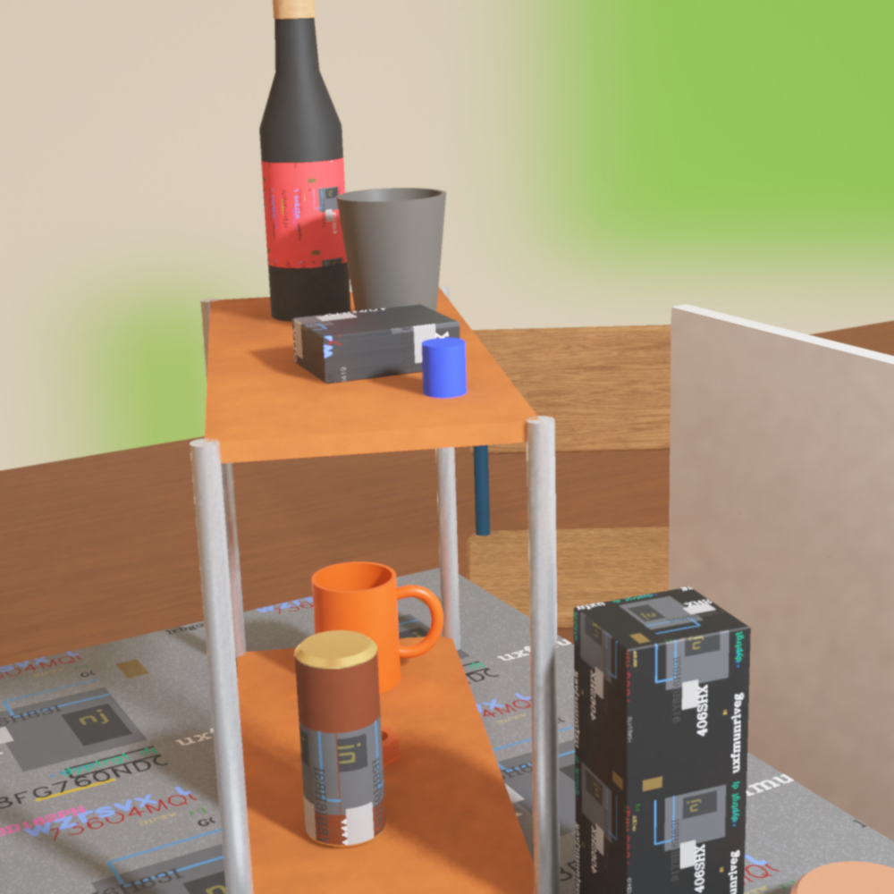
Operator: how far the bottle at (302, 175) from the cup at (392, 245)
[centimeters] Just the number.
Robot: 11.9
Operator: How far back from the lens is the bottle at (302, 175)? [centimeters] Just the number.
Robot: 110.1
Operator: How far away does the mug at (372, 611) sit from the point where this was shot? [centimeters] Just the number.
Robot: 120.5
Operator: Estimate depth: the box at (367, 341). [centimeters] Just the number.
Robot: 95.0
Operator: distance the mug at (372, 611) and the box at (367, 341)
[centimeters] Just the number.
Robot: 32.0
